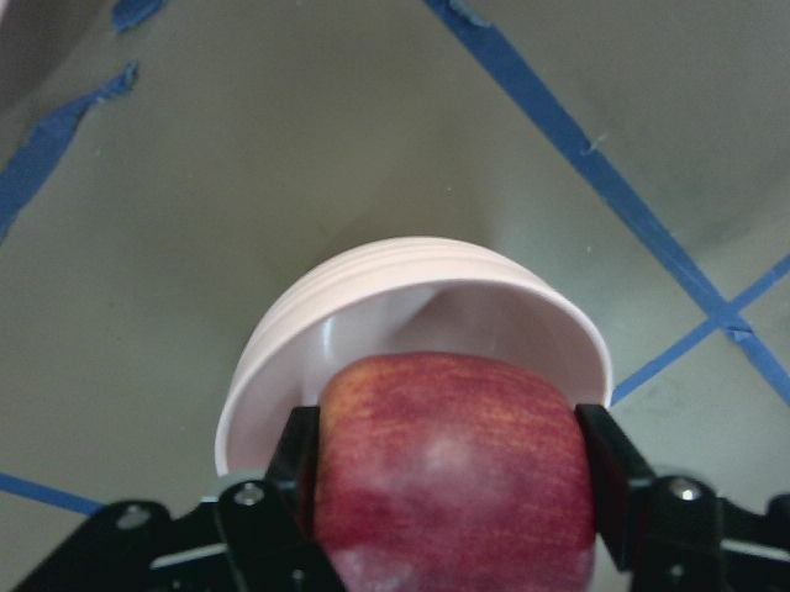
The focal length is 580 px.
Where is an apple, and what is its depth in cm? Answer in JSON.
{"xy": [453, 486], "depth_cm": 11.9}
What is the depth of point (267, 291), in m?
0.198
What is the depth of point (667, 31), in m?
0.174
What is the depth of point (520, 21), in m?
0.163
